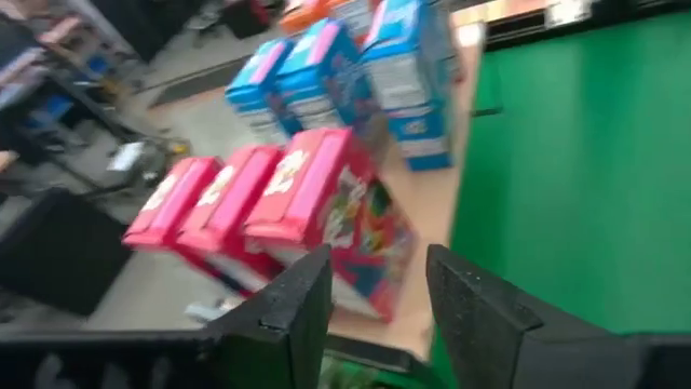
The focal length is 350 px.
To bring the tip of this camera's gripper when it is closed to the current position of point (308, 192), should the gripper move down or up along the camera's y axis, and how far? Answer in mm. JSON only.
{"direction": "up", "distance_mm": 21}

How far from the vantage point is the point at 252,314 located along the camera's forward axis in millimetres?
63

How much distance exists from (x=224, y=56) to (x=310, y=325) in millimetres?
4336

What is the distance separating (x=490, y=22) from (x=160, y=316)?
6.421 ft

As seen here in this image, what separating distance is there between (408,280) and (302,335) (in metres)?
0.201

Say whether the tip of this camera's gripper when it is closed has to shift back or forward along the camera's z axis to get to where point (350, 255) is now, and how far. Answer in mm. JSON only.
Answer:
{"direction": "forward", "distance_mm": 87}

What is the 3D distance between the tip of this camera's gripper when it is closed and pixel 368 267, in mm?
106

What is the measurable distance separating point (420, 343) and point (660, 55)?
514 mm

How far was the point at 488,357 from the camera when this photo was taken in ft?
0.225

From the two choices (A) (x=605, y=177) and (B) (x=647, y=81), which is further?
(B) (x=647, y=81)

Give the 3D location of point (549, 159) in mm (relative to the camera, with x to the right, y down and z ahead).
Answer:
(252, -48, 437)

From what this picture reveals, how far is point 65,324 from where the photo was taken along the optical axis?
2.138 metres

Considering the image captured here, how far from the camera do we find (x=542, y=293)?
13.73 inches

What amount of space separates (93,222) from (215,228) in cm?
242.1

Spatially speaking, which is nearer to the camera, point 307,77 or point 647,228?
point 307,77

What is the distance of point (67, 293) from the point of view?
78.19 inches

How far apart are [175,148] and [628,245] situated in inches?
124.01

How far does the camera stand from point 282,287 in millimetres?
75

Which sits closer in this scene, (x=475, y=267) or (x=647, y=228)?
(x=475, y=267)

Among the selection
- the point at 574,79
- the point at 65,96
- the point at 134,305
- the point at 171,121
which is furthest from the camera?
the point at 171,121

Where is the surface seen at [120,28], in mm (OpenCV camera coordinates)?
(-2813, -2082, 4261)

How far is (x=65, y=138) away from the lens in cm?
350.8

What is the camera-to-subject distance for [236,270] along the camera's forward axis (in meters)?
0.212

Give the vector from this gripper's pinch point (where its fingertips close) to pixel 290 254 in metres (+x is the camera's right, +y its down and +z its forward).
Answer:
(-0.041, 0.011, 0.078)

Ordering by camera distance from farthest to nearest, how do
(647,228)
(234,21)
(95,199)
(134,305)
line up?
1. (234,21)
2. (95,199)
3. (134,305)
4. (647,228)

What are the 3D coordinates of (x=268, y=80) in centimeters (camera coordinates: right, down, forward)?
(-6.8, -9.9, 29.4)

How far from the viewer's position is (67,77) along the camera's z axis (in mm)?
2734
